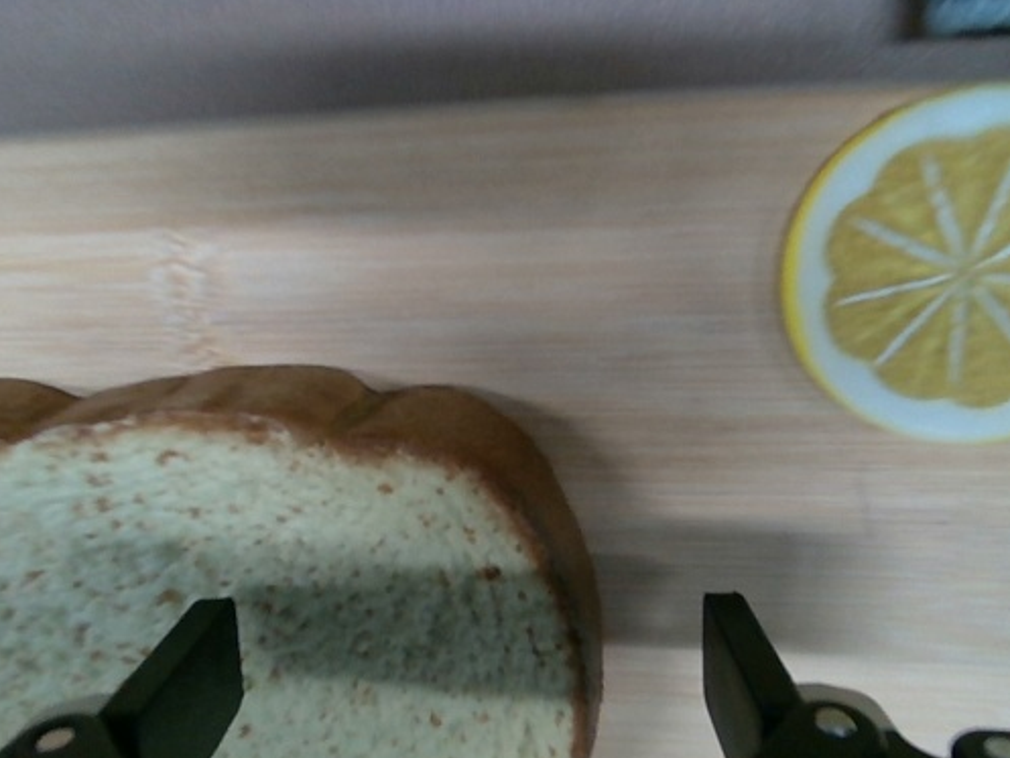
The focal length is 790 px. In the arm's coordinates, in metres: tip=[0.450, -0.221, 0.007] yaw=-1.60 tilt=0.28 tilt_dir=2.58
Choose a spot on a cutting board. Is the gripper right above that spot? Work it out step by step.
Cutting board: pixel (563, 257)
Going straight down, the gripper lands at: (472, 606)
Error right in the picture: about 0.018 m
Error up in the picture: about 0.076 m
Picture right, in the arm's axes = (cos(yaw), sin(yaw)) = (cos(-1.60), sin(-1.60)) = (-0.029, -1.000)
Picture up, in the arm's axes = (-sin(yaw), cos(yaw)) = (1.000, -0.029)
Move = error right * picture right + error up * picture up = 0.018 * (-0.029, -1.000) + 0.076 * (1.000, -0.029) = (0.075, -0.020) m
New position = tip + move = (0.450, -0.221) + (0.075, -0.020) = (0.525, -0.241) m
Length of the move = sqrt(0.075^2 + (-0.020)^2) = 0.078 m
Lined up (within 0.02 m)? 0.078 >= 0.02, so no
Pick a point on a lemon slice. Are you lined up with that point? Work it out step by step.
Lemon slice: pixel (978, 257)
Going straight down, the gripper lands at: (472, 606)
Error right in the picture: about 0.084 m
Error up in the picture: about 0.078 m
Picture right, in the arm's axes = (cos(yaw), sin(yaw)) = (cos(-1.60), sin(-1.60)) = (-0.029, -1.000)
Picture up, in the arm's axes = (-sin(yaw), cos(yaw)) = (1.000, -0.029)
Move = error right * picture right + error up * picture up = 0.084 * (-0.029, -1.000) + 0.078 * (1.000, -0.029) = (0.076, -0.086) m
New position = tip + move = (0.450, -0.221) + (0.076, -0.086) = (0.526, -0.307) m
Length of the move = sqrt(0.076^2 + (-0.086)^2) = 0.115 m
Lined up (within 0.02 m)? 0.115 >= 0.02, so no
